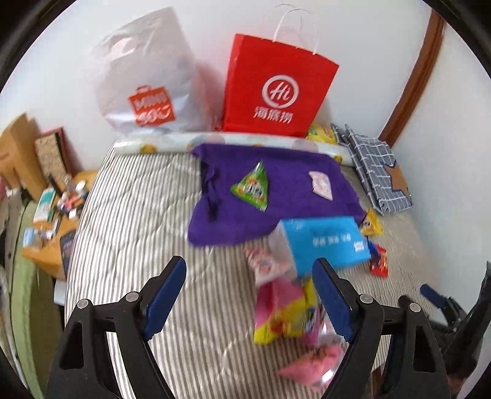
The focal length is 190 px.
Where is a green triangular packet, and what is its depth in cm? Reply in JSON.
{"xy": [252, 189], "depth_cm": 33.2}
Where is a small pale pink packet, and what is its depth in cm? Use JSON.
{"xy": [322, 185], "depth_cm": 40.4}
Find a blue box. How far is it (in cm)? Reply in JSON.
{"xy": [325, 241], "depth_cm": 26.0}
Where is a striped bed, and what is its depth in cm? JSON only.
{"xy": [129, 214], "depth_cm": 28.0}
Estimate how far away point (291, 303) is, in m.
0.19
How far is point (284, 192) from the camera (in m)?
0.38
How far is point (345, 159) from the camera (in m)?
0.49
